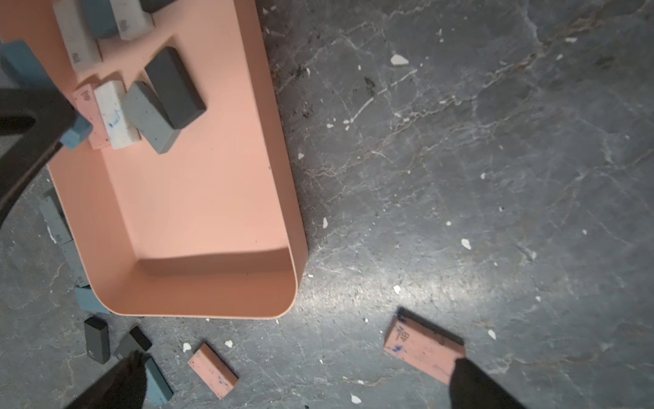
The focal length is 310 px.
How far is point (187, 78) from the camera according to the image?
20.3 centimetres

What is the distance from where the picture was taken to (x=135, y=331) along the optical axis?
30.2 cm

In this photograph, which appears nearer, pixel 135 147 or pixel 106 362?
pixel 135 147

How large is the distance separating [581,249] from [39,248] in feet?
1.564

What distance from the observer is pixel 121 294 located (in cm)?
25.3

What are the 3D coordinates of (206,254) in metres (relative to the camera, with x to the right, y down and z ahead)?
(-0.101, 0.038, 0.251)

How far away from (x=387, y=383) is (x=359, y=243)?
10.6 cm

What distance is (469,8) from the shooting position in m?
0.160

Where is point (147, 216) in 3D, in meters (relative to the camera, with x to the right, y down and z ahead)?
(-0.156, 0.009, 0.258)

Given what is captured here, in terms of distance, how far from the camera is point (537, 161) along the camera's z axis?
171mm

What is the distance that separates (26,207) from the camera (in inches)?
12.13

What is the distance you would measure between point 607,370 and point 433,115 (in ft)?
0.553

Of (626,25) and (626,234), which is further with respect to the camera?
(626,234)

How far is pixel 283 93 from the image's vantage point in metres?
0.196

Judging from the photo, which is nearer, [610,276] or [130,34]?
[610,276]

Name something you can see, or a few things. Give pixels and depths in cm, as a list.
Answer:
- table [545, 157]: 17.0 cm
- pink eraser [423, 349]: 21.4 cm

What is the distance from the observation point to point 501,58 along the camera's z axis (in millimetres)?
163

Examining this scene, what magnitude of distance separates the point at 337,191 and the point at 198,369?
0.209 m
